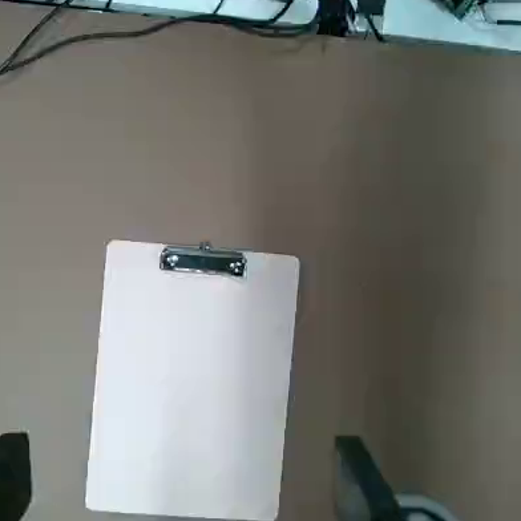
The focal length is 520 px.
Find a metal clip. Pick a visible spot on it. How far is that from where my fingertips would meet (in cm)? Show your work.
Where the fingertips would meet: pixel (185, 443), depth ≈ 15.6 cm
Metal clip: pixel (208, 261), depth ≈ 59.0 cm
Forward = object depth - fingertip depth = 59.0 - 15.6 = 43.4 cm
Right of the fingertips ≈ 0.3 cm
Down from the fingertips ≈ -6.7 cm
Total distance = sqrt(forward^2 + right^2 + down^2) = sqrt(43.4^2 + 0.3^2 + (-6.7)^2) = 43.9 cm
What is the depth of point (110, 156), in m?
0.594
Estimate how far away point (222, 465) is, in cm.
59.6
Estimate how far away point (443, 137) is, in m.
0.613
